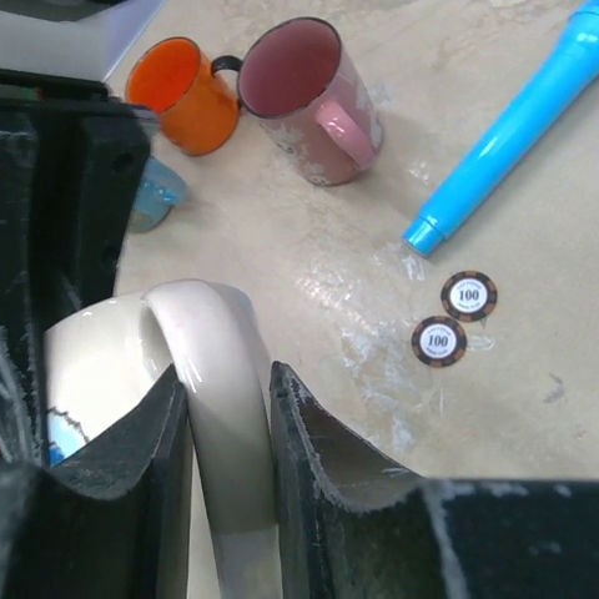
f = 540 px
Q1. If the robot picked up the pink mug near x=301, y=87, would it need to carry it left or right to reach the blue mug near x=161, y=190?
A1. left

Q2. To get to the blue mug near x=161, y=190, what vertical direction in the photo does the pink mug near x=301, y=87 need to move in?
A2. down

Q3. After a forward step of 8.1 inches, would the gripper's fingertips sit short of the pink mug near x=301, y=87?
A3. yes

